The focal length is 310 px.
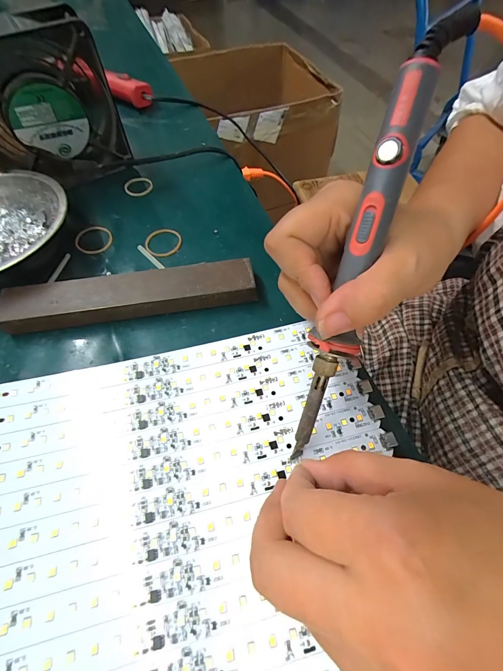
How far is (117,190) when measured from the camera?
1.063 feet

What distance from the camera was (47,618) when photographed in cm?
14.7

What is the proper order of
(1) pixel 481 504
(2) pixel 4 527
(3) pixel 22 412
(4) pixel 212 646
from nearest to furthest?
1. (1) pixel 481 504
2. (4) pixel 212 646
3. (2) pixel 4 527
4. (3) pixel 22 412

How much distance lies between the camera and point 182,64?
3.091 ft

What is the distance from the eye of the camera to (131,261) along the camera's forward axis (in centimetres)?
27.7

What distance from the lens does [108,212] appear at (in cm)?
31.0

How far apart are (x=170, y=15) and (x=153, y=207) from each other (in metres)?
1.42

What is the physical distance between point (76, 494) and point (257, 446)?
0.343 feet

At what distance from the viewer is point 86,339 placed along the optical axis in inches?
9.24

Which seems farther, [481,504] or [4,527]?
[4,527]

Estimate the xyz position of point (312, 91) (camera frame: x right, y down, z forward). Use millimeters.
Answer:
(204, -821, 1046)

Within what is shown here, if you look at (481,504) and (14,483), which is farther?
(14,483)

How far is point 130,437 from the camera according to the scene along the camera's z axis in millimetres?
190

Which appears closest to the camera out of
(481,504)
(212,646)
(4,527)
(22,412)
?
(481,504)

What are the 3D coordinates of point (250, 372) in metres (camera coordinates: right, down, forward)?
(-0.001, 0.025, 0.210)

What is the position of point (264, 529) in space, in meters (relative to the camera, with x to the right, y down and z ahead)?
(0.005, 0.084, 0.133)

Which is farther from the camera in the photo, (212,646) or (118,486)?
(118,486)

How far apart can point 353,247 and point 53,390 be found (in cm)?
20.3

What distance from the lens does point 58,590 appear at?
0.15 m

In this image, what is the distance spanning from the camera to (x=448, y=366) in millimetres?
261

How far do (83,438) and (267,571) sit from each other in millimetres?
134

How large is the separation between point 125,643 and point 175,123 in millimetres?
485
